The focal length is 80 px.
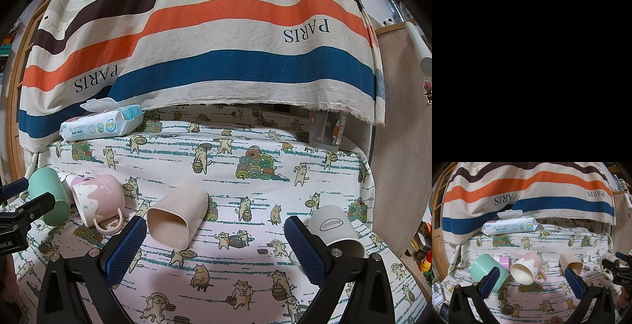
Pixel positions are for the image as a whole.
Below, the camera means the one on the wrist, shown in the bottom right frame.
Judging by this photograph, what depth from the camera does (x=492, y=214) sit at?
276 mm

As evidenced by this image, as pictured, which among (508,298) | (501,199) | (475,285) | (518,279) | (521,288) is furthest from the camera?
(501,199)

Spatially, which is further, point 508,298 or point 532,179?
point 532,179

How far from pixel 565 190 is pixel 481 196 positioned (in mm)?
368

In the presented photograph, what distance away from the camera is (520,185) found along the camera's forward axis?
284mm

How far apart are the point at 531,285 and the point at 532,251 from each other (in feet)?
0.446

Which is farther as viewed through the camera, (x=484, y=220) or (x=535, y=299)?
(x=484, y=220)

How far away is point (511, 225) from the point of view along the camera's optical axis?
0.257m

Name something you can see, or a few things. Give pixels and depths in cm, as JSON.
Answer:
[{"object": "handle", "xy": [544, 277], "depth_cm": 25.3}, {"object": "cat-print tablecloth", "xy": [532, 305], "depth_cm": 15.0}]

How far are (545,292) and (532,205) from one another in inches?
13.67

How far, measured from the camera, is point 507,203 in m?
0.303

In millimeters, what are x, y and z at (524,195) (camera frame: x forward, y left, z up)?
(297, 34, 230)

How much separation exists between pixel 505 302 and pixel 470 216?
30.3 centimetres

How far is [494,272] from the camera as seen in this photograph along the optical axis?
0.294 ft

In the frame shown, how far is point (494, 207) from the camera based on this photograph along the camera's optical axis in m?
0.256

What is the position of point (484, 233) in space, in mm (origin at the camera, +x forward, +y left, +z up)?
(259, 184, 47)

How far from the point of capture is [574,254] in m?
0.338

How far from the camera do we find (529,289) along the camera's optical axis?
0.674 feet
